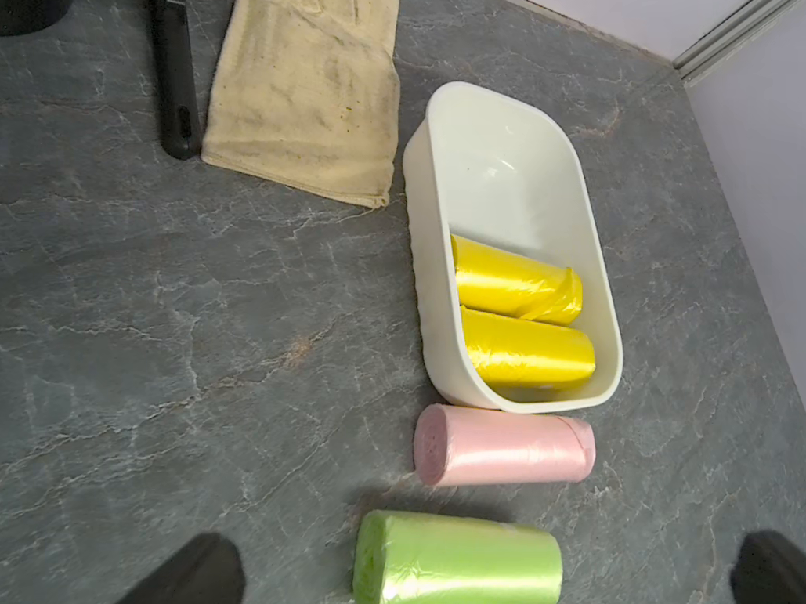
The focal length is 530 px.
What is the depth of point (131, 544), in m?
0.26
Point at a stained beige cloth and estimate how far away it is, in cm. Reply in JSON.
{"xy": [301, 126], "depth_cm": 38.8}
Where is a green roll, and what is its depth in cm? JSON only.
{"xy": [432, 564], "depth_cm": 29.8}
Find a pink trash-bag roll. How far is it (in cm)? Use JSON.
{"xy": [474, 446], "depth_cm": 33.8}
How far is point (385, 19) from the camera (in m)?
0.48
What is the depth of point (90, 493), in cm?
25.3
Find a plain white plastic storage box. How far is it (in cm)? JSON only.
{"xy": [495, 185], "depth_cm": 49.9}
